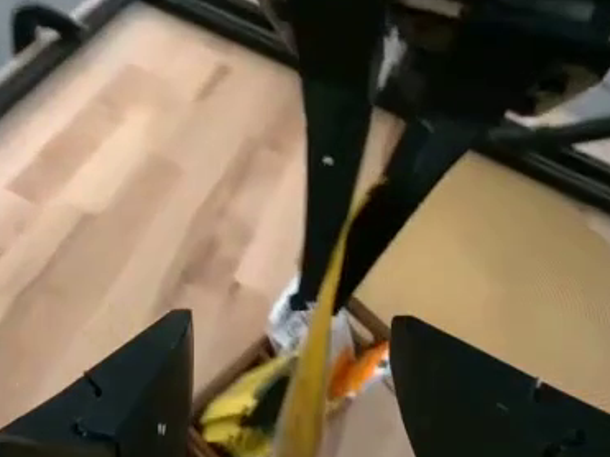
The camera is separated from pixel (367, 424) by 42.9 cm.
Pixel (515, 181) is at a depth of 68.2 cm.
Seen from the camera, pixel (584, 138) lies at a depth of 65.5 cm.
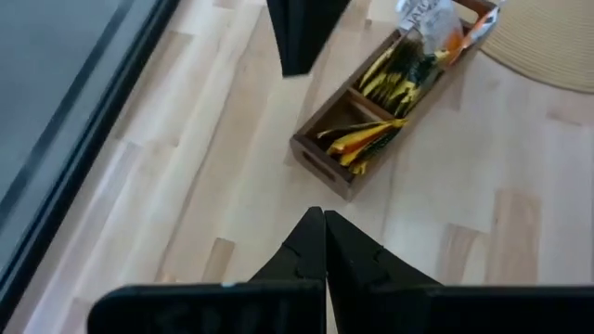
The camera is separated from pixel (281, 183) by 33.1 cm.
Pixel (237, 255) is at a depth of 31.1 cm.
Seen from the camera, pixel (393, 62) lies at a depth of 28.5 cm.
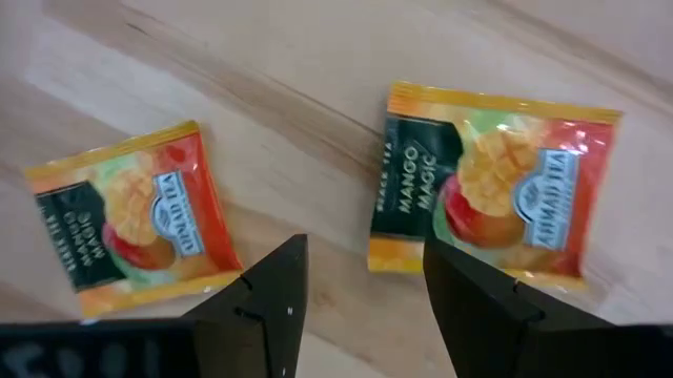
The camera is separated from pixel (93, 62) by 12.4 cm.
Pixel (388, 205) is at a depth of 12.0 cm.
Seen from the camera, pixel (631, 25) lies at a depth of 10.8 cm.
